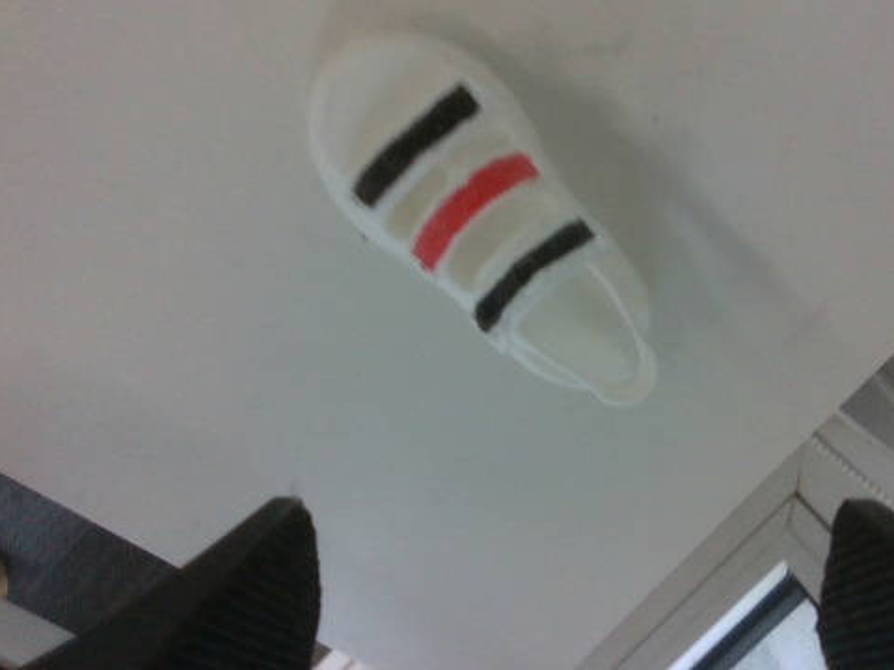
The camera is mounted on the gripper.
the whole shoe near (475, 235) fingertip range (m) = 0.119
